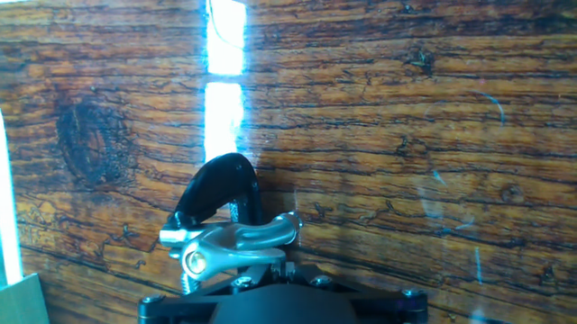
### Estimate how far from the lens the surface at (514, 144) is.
33.9 centimeters

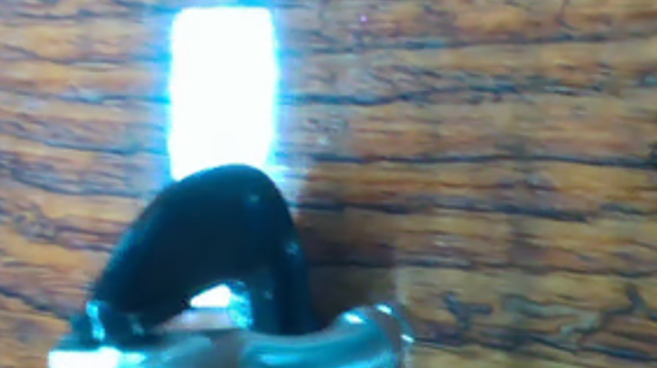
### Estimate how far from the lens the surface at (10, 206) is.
50.0 centimeters

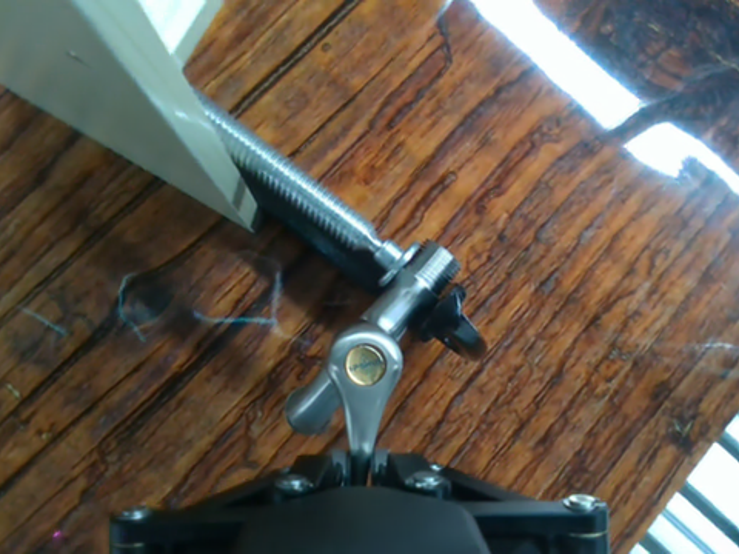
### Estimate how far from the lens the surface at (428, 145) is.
43.0 centimeters

